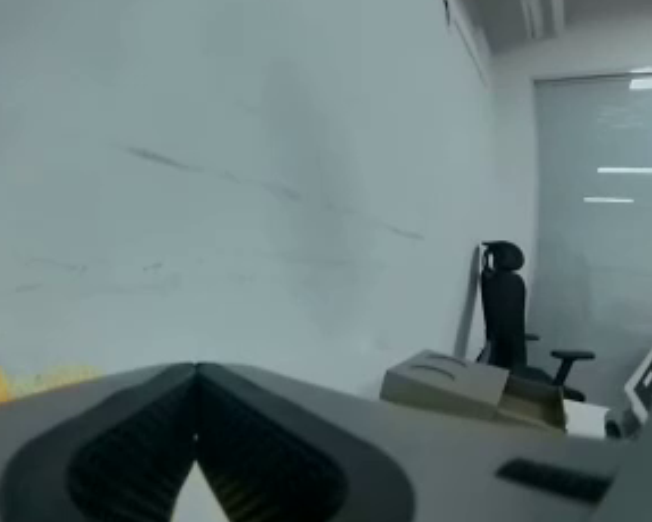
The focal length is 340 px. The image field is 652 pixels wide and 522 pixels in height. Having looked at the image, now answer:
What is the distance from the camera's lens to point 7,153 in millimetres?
202

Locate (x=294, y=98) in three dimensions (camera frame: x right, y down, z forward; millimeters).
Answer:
(-39, -261, 525)

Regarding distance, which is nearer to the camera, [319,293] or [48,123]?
[48,123]

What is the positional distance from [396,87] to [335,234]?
46.9cm

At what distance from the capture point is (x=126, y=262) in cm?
32.8

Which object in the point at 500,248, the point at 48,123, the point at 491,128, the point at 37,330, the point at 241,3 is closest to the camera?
the point at 48,123

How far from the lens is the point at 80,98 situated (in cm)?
24.9

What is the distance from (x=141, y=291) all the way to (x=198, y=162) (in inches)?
6.83

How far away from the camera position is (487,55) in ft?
7.001

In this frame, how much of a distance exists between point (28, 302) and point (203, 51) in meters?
0.366

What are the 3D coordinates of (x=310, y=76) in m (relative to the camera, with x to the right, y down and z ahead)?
(-0.011, -0.316, 0.553)

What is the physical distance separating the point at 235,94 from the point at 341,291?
45.2 centimetres

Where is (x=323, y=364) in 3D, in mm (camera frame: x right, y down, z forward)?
(1, 211, 729)

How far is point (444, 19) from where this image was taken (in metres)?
1.265

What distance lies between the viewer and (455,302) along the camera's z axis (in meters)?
1.669

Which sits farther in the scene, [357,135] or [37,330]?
[357,135]

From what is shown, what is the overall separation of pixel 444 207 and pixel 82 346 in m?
1.243

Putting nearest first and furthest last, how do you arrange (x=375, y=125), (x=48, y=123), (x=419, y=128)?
(x=48, y=123) < (x=375, y=125) < (x=419, y=128)

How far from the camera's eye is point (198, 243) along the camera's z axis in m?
0.410

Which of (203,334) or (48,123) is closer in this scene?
(48,123)

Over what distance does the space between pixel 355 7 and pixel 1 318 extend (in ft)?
2.802

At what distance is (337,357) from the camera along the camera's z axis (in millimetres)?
770

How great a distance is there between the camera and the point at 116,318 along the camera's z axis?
1.084 feet
